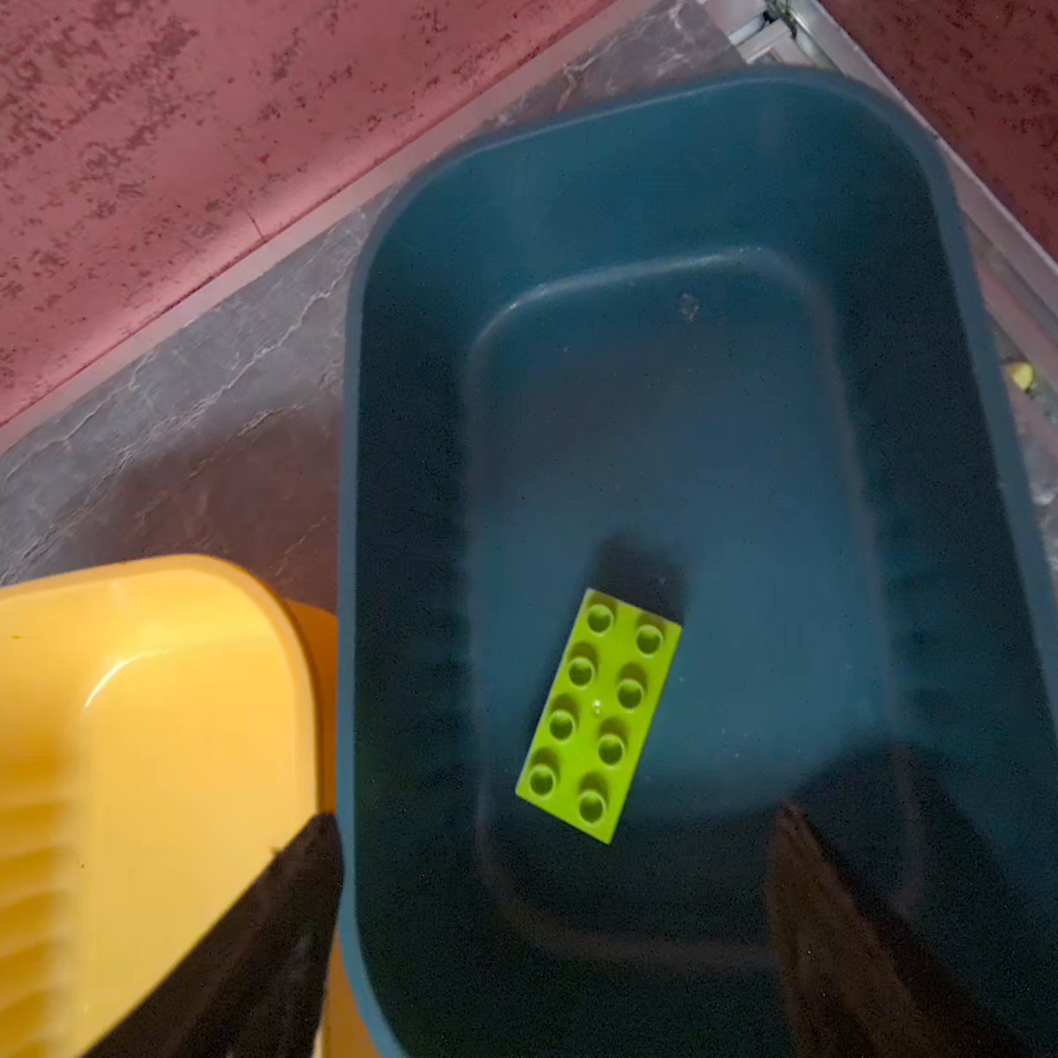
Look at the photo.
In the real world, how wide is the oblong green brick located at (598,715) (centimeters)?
3.1cm

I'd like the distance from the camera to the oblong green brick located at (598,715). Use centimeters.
17.9cm

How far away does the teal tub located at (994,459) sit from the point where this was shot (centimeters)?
13.0cm

